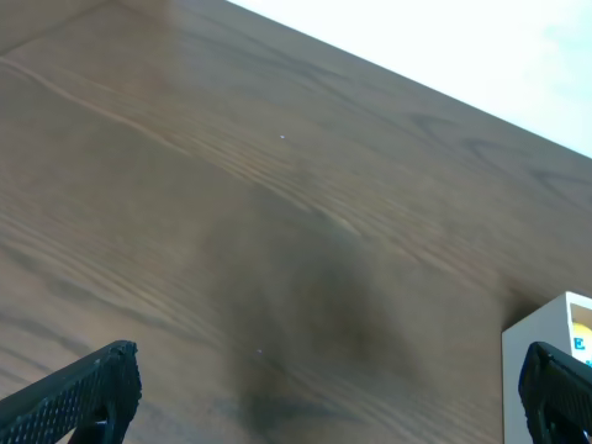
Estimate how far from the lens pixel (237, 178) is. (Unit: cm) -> 47.7 cm.
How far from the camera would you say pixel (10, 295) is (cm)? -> 36.1 cm.
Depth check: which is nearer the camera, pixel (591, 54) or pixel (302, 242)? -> Pixel (302, 242).
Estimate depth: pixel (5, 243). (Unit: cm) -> 38.8 cm.
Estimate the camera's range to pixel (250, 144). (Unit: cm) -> 51.4 cm.
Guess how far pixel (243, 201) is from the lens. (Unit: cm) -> 45.9 cm.
